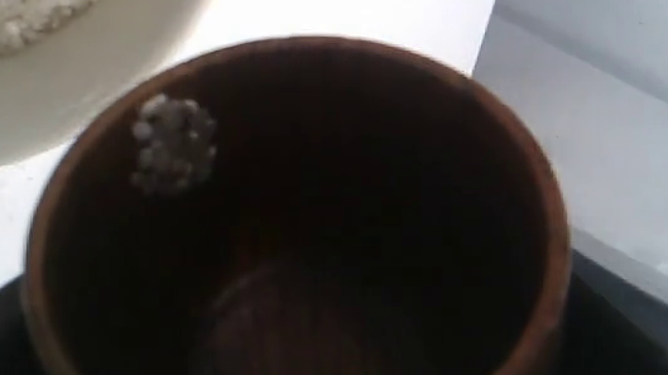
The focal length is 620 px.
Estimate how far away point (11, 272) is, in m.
0.246
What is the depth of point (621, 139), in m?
0.644
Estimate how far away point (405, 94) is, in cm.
10.6
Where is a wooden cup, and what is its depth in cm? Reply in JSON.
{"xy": [302, 240], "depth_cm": 13.1}
